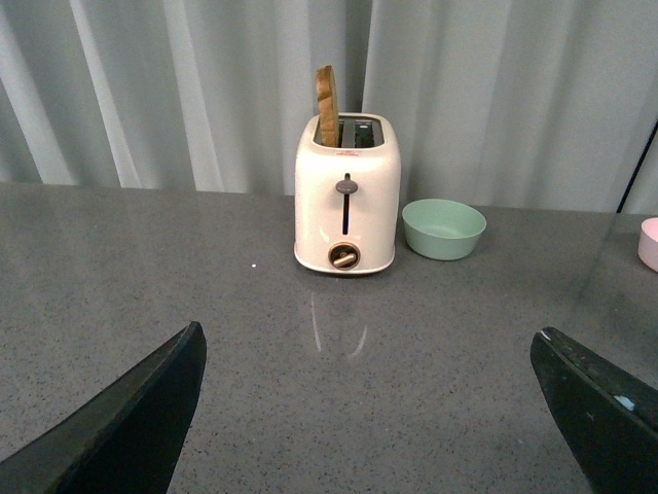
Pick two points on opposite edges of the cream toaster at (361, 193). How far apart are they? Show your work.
Physical span ≈ 12.2 cm
Edge pixels: (295, 193), (398, 194)
Span in the image = sqrt((398 - 295)^2 + (194 - 193)^2) = 103 px
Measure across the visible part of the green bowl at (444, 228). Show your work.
Physical span ≈ 11.2 cm
Edge pixels: (405, 229), (484, 229)
Span in the image = 484 - 405 = 79 px
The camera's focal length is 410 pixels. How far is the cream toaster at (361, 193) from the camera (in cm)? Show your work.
Depth = focal length * physical span / span in the image = 410 * 12.2 / 103 = 48.6 cm
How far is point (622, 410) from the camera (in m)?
0.07
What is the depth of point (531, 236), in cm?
65.7
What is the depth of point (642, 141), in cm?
66.7
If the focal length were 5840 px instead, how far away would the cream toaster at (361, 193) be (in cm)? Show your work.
Depth = focal length * physical span / span in the image = 5840 * 12.2 / 103 = 691.7 cm
